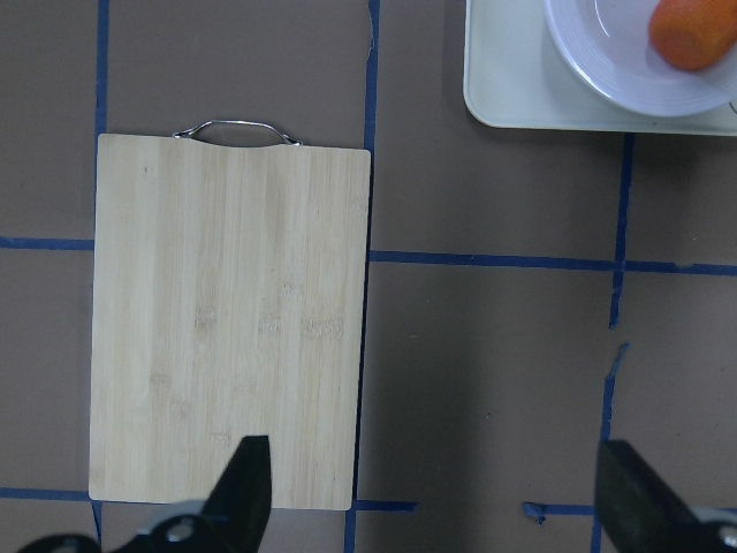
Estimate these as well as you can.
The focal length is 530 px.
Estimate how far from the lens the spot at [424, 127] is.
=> I'd estimate 48.7 centimeters.
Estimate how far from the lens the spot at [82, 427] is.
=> I'd estimate 49.6 centimeters.
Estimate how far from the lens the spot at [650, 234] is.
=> I'd estimate 49.8 centimeters.
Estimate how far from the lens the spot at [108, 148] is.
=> I'd estimate 47.0 centimeters.
